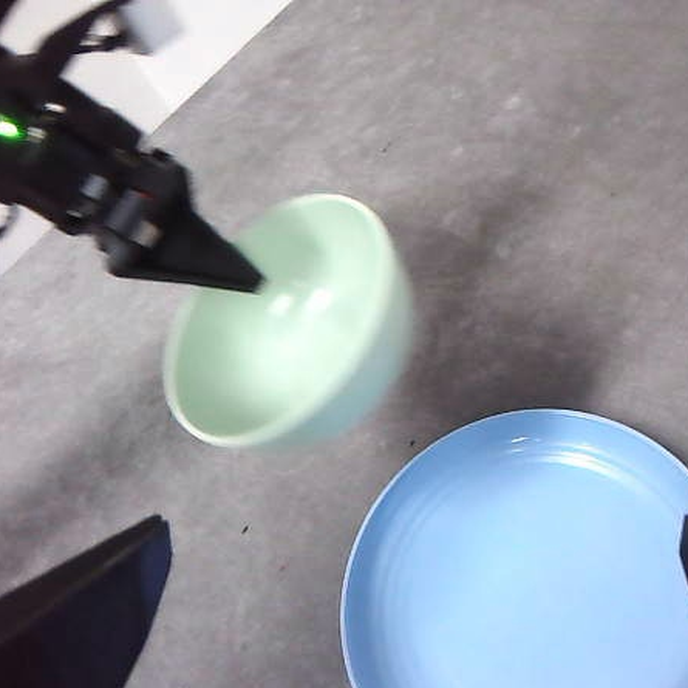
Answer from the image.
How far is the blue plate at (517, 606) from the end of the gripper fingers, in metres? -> 0.257 metres
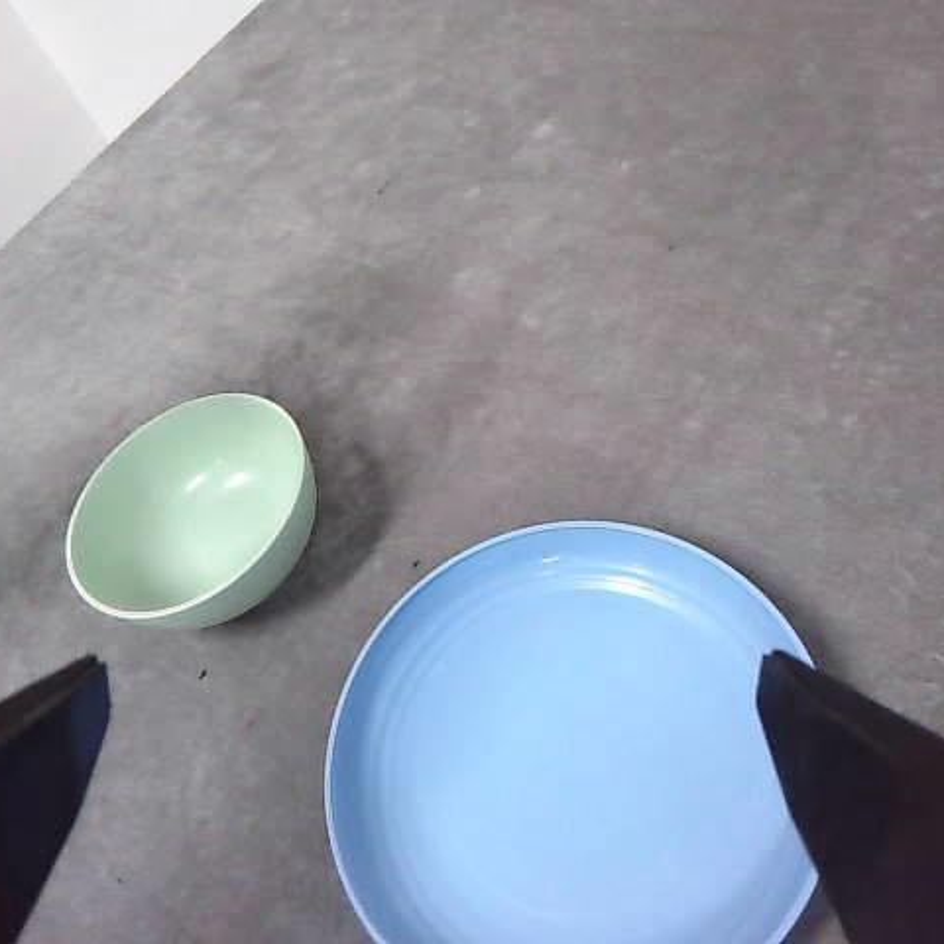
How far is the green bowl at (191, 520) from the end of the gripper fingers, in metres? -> 0.417 metres
